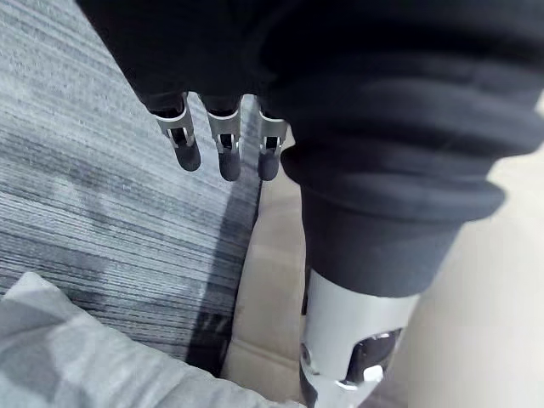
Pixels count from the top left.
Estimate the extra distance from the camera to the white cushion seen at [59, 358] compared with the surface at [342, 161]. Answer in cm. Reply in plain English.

The depth of the white cushion seen at [59, 358] exceeds that of the surface at [342, 161] by 13.5 centimeters.

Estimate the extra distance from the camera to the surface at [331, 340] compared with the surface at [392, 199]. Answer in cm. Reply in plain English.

The depth of the surface at [331, 340] exceeds that of the surface at [392, 199] by 3.0 centimeters.

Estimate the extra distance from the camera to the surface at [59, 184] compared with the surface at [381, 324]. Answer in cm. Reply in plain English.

The depth of the surface at [59, 184] exceeds that of the surface at [381, 324] by 22.4 centimeters.

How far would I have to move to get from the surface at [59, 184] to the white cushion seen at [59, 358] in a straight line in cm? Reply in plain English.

Measured in 3D, the distance from the surface at [59, 184] to the white cushion seen at [59, 358] is 19.9 centimeters.

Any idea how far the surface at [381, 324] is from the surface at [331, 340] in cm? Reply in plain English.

Between the surface at [381, 324] and the surface at [331, 340], the distance is 1.9 centimeters.

